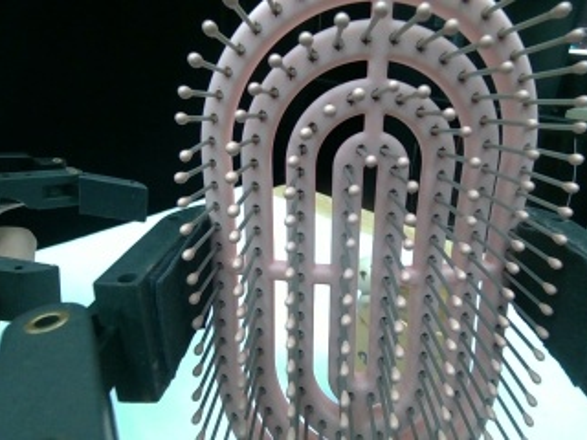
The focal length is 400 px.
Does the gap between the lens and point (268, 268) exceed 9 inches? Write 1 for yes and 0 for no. 0
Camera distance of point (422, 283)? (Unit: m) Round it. 0.09 metres from the camera.
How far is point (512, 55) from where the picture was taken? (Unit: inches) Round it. Approximately 3 inches.
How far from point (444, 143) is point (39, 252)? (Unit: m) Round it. About 0.49 metres, straight-line.
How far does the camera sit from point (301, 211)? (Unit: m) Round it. 0.09 metres or so.
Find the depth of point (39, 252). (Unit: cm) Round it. It's about 46 centimetres away.
